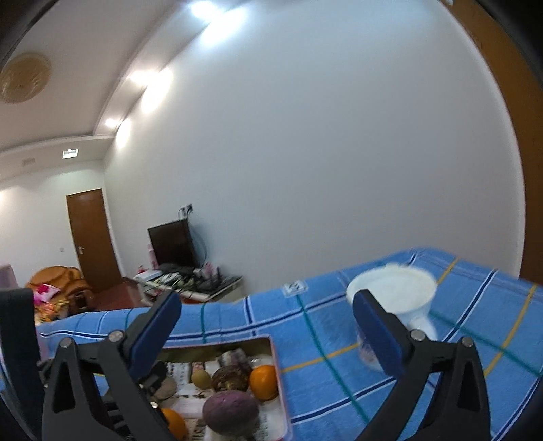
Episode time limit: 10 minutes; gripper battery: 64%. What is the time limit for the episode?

The episode time limit is 10 minutes.

What's the range from the camera to the point at <396, 298>? Report lengths in inches. Leave out the unit.

6.4

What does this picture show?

A gripper's dark fingers frame a box of fruit and a white container on a blue patterned tablecloth, in a room with a pale wall and a wooden door behind.

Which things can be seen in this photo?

Box of fruit, white container, tablecloth, gripper fingers, monitor, door, chair

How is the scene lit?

By bright ceiling lights

